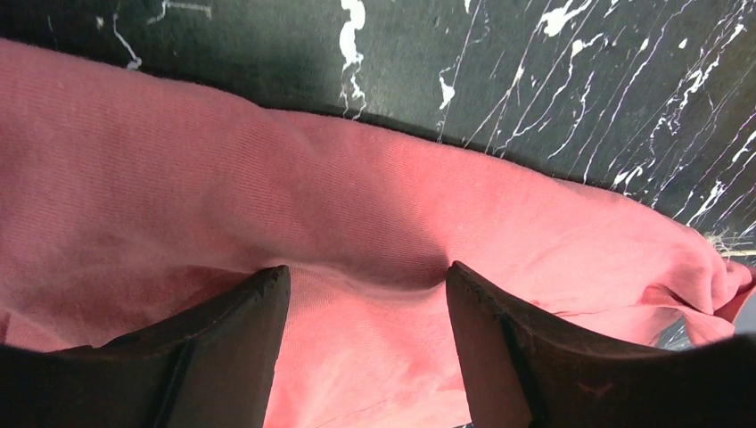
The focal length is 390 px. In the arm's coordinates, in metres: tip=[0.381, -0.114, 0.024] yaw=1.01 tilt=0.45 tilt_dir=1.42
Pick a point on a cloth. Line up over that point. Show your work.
Cloth: pixel (176, 187)
Where the gripper would land: (364, 263)
Error right in the image: about -0.053 m
Error up in the image: about 0.051 m
Image right, in the arm's axes = (cos(yaw), sin(yaw)) = (cos(1.01), sin(1.01)) = (0.532, 0.847)
Image up, in the arm's axes = (-sin(yaw), cos(yaw)) = (-0.847, 0.532)
Move = error right * image right + error up * image up = -0.053 * (0.532, 0.847) + 0.051 * (-0.847, 0.532) = (-0.071, -0.018) m
Goal = tip + move = (0.381, -0.114) + (-0.071, -0.018) = (0.310, -0.132) m
Length of the move = sqrt((-0.071)^2 + (-0.018)^2) = 0.073 m
Lined up to begin with (within 0.02 m)? 0.073 >= 0.02, so no
